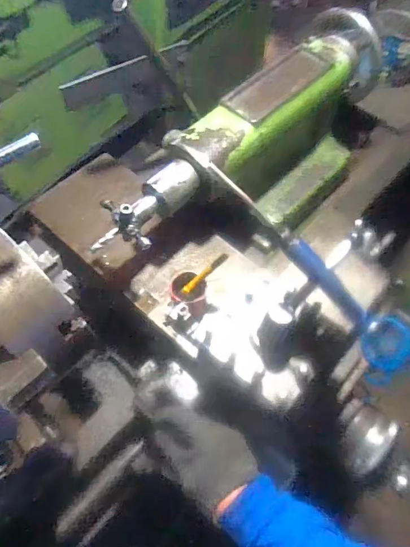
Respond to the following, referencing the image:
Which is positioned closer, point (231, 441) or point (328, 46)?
point (231, 441)

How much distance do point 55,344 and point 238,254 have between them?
37.6 centimetres

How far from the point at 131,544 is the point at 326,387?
66.1 centimetres

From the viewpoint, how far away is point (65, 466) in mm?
668

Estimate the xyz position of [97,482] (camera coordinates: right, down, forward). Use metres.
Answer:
(-0.188, 0.366, 0.709)

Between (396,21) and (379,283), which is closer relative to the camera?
(379,283)

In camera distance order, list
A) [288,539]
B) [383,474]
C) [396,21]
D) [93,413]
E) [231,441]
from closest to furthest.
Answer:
1. [288,539]
2. [231,441]
3. [383,474]
4. [93,413]
5. [396,21]

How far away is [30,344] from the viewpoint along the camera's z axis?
459 mm

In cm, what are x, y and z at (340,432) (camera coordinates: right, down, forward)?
(20.2, 23.7, 60.5)

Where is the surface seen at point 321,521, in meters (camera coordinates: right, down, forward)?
(0.123, 0.261, 0.426)

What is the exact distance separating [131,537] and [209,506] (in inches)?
24.94

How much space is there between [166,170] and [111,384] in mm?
446

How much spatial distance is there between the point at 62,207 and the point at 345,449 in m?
0.699

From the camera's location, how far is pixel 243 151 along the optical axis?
66.6 centimetres

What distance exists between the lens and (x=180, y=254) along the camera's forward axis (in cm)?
76.5

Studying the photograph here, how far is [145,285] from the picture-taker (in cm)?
72.6

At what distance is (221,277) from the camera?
750 mm

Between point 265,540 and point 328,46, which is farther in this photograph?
point 328,46

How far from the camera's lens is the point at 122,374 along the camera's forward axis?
832 millimetres

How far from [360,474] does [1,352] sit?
51.2 cm

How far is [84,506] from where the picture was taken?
2.267 feet

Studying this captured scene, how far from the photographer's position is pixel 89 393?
0.819 metres

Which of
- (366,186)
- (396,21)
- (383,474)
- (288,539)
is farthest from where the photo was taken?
(396,21)
